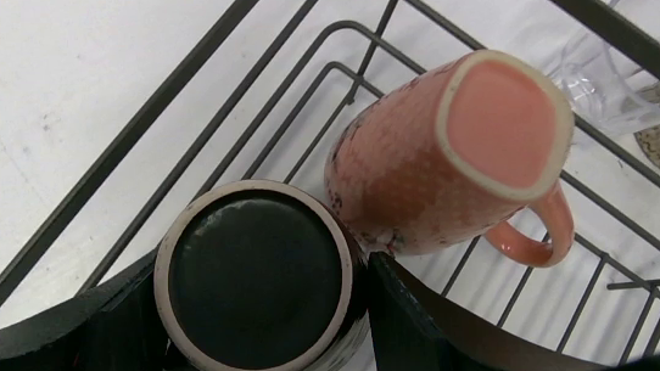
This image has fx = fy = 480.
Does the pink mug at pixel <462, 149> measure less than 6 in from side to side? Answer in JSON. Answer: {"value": true}
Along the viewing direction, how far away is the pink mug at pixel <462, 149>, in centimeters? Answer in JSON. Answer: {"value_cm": 13.6}
